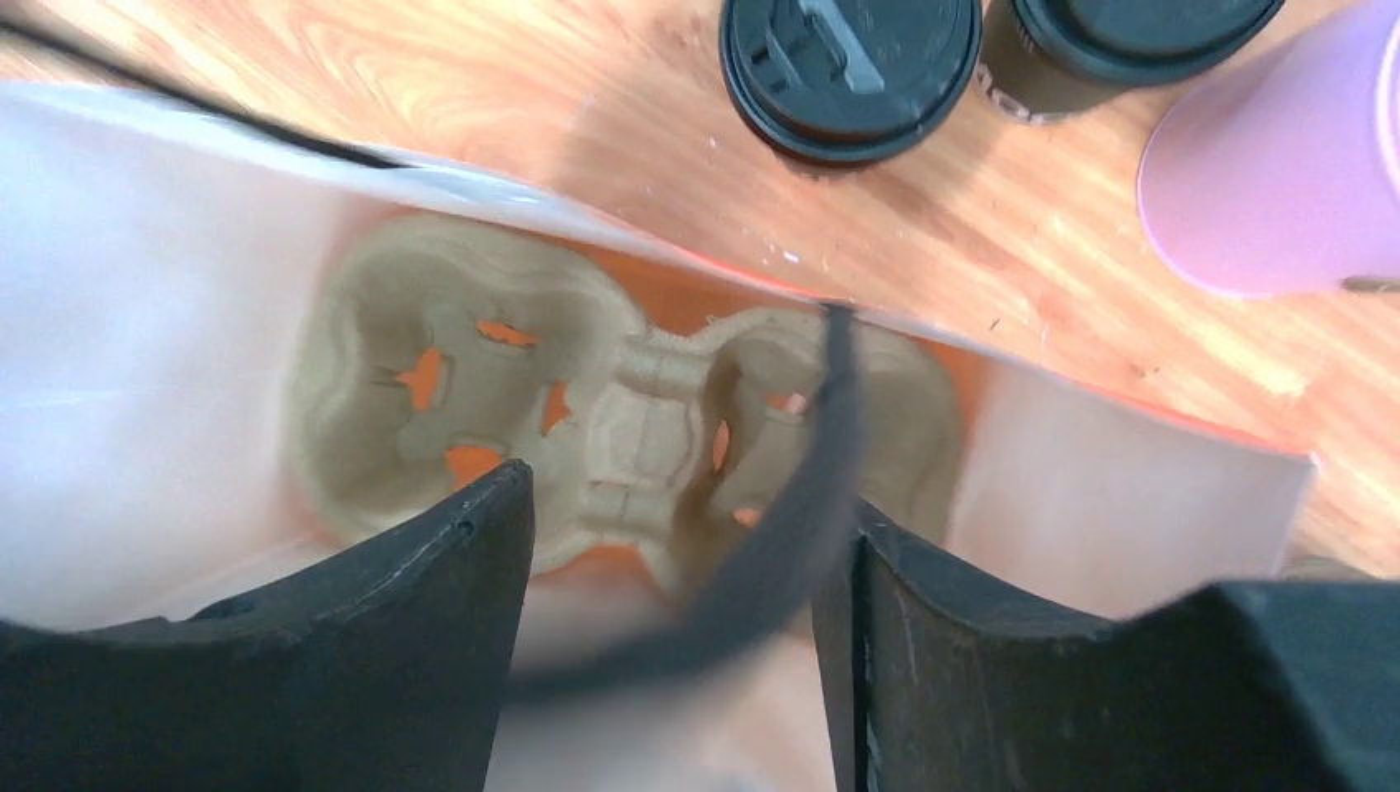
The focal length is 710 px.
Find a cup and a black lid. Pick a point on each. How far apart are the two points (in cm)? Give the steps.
Cup: at (1270, 160), depth ~ 24.8 cm
Black lid: at (847, 70), depth ~ 23.8 cm
Offset in the image plane ~ 15.4 cm
Depth offset = 24.8 - 23.8 = 1.0 cm
Straight-line distance = sqrt(offset in the image plane**2 + depth offset**2) = sqrt(15.4**2 + 1.0**2) = 15.4 cm
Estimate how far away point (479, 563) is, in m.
0.11
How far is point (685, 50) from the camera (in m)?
0.36
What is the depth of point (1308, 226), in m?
0.24
